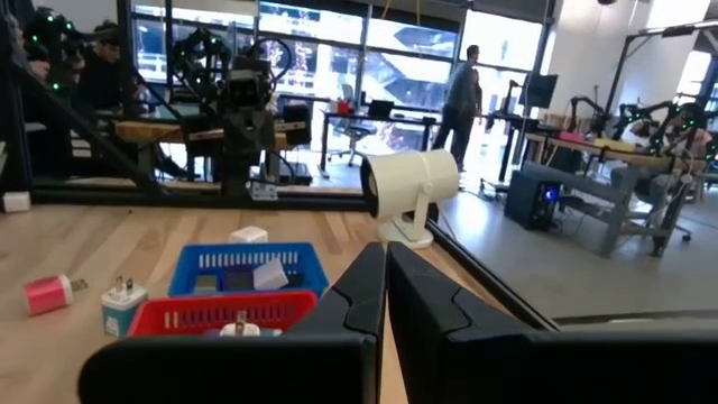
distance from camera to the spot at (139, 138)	1.53 metres
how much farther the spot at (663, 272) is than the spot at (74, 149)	1.12 metres
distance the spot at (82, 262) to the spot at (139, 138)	1.24 metres
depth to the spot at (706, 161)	2.80 metres
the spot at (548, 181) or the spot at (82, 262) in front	the spot at (82, 262)
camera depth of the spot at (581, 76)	4.36 metres
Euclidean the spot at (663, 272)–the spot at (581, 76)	2.66 metres
